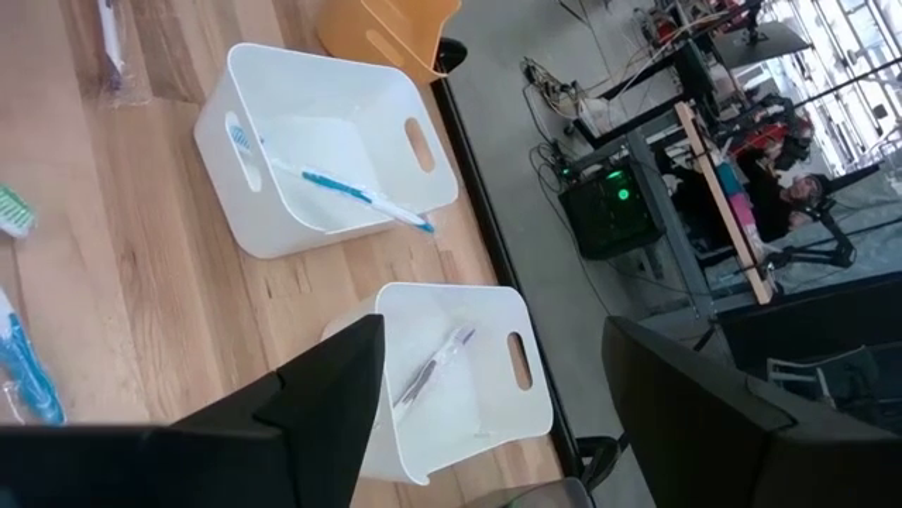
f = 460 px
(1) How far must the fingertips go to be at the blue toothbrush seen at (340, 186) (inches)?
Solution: About 12.0 inches.
